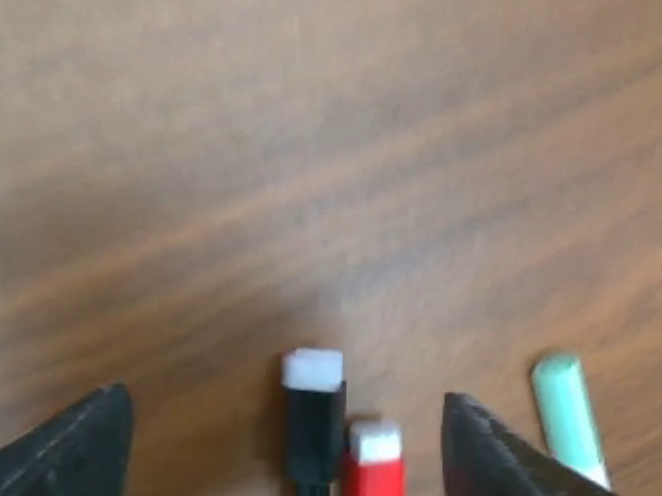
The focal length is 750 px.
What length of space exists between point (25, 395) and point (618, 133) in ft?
0.54

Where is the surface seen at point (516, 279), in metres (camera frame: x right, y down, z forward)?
(0.050, 0.009, 0.201)

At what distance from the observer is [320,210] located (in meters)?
0.18

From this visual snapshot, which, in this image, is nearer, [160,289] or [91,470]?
[91,470]

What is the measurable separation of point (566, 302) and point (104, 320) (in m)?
0.12

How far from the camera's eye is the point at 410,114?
0.19m

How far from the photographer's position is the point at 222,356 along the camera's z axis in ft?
0.58

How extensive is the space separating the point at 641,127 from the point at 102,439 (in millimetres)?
164

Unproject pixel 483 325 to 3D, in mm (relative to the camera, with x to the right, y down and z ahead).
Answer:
(41, 21, 200)

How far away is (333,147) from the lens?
0.18m

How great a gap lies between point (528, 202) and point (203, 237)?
0.284ft

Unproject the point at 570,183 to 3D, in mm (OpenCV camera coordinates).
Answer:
(65, -17, 204)

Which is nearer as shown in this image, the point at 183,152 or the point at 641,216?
the point at 183,152

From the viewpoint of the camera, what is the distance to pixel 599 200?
0.681 feet

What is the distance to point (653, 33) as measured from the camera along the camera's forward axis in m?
0.21

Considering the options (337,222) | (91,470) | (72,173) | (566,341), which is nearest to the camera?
(91,470)

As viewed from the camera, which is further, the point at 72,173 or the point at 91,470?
the point at 72,173

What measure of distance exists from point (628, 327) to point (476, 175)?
0.07 meters

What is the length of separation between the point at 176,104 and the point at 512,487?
0.371ft

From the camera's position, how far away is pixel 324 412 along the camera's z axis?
17.5 cm

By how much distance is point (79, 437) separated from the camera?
0.11 m

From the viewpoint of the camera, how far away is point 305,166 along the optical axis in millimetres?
180

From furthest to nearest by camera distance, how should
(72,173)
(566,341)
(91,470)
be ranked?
(566,341) → (72,173) → (91,470)
